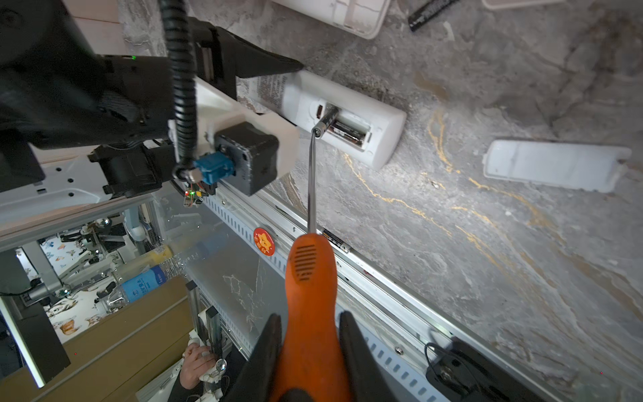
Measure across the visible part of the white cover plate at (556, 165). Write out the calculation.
True size ≈ 2.6 cm
Edges: (554, 186), (558, 142)
Apparent size = √((558 − 554)² + (186 − 142)²) = 44 px
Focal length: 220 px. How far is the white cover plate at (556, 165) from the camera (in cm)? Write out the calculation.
Depth = focal length × true size / apparent size = 220 × 2.6 / 44 = 13.0 cm
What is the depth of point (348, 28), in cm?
17.9
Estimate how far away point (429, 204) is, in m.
0.195
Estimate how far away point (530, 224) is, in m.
0.156
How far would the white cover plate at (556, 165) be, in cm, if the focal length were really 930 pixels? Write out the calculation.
Depth = focal length × true size / apparent size = 930 × 2.6 / 44 = 55.0 cm
